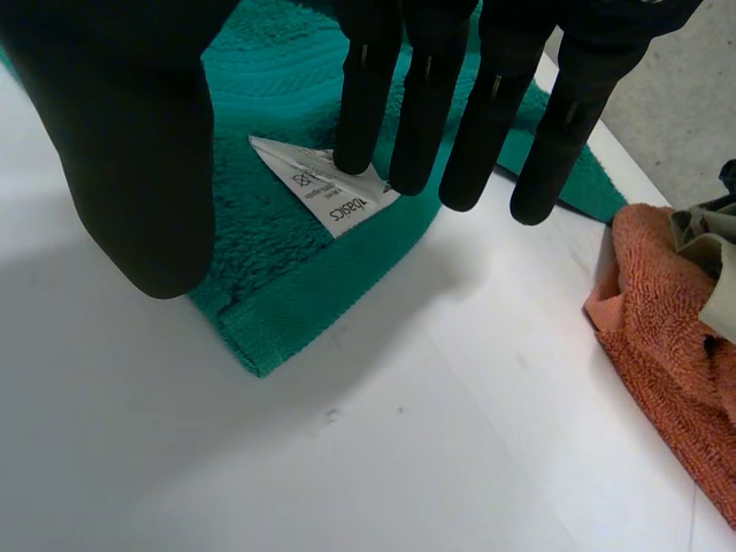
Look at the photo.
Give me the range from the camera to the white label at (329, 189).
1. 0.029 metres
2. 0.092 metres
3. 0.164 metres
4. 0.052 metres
3. 0.164 metres
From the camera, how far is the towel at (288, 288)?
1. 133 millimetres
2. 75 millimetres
1. 133 millimetres
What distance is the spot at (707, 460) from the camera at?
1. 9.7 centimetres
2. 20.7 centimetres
2. 20.7 centimetres
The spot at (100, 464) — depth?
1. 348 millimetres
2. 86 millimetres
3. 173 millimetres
2. 86 millimetres
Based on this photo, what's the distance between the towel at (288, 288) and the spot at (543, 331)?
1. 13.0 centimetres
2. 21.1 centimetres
1. 13.0 centimetres
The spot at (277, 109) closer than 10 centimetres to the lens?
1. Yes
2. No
2. No
